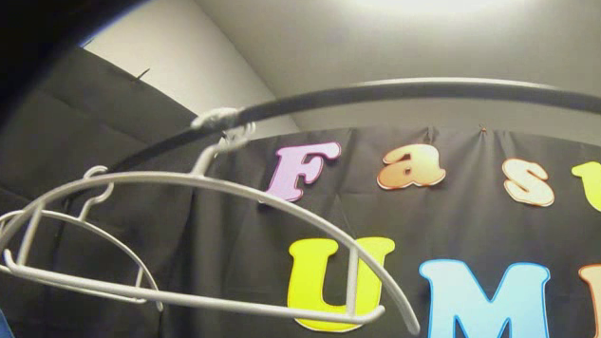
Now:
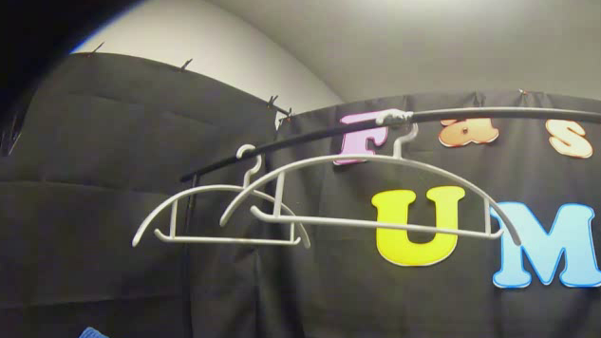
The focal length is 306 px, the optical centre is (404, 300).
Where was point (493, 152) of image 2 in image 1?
[436, 197]
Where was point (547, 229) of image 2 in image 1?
[490, 294]
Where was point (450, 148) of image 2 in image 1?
[387, 191]
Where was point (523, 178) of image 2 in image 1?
[468, 229]
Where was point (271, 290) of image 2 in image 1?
out of view
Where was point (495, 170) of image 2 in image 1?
[435, 219]
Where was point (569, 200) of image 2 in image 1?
[520, 258]
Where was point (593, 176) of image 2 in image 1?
[552, 228]
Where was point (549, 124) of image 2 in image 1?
[506, 166]
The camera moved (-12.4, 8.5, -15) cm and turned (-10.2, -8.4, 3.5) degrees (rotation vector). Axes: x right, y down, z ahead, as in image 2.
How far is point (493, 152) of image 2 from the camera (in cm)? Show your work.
Same point in image 1: (436, 197)
Lens distortion: too large to triangulate
Depth by eye ≈ 93.7 cm
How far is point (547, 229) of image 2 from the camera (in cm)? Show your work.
Same point in image 1: (490, 294)
Lens distortion: too large to triangulate
Depth by eye ≈ 85.9 cm
